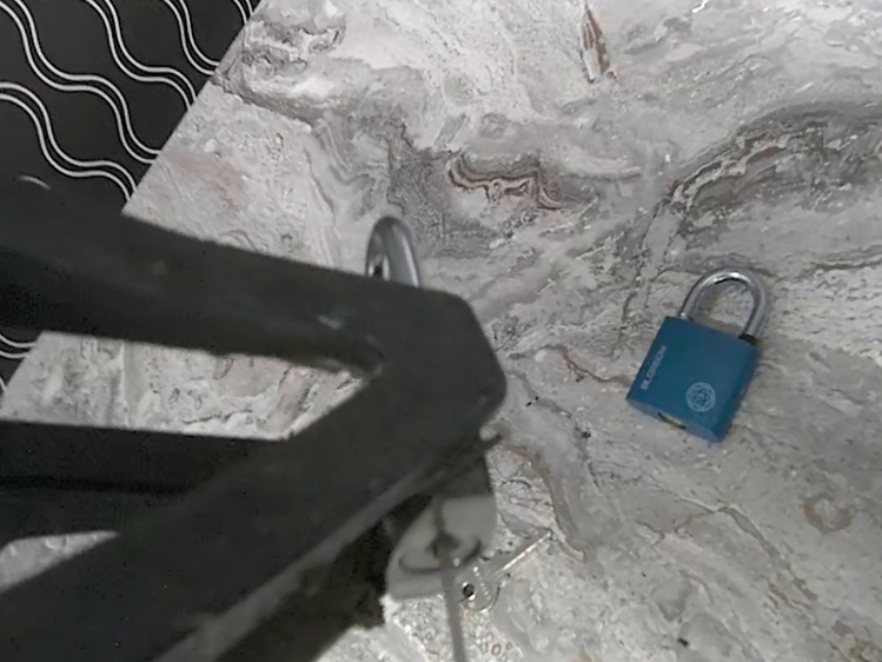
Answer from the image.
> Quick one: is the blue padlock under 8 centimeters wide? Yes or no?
Yes
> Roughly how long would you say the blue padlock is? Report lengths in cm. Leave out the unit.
6.6
